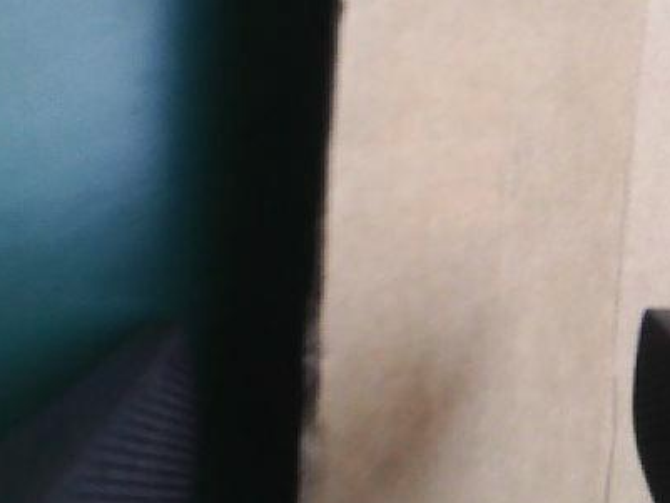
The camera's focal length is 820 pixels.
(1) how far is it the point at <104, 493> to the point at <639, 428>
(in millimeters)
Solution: Just about 71 millimeters.
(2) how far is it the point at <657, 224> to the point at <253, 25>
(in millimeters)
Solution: Just about 108 millimeters.
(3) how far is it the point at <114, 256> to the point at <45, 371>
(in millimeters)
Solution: Just about 18 millimeters.
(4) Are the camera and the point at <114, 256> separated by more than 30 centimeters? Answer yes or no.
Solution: no
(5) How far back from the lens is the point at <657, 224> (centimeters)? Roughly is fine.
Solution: Somewhere near 18 centimeters.
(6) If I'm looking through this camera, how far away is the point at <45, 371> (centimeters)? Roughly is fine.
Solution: Somewhere near 12 centimeters.
